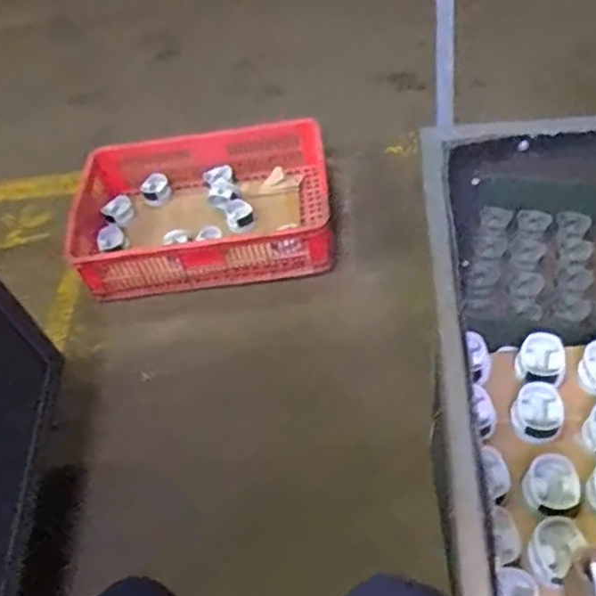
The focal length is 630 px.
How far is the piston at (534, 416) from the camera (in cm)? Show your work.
Opposite edges: (537, 382), (537, 443)
Physical size ≈ 9.0 cm
Size in the image = 443 − 382 = 61 px
Distance = focal length × physical size ÷ size in the image = 630 × 9.0 ÷ 61 = 93.0 cm
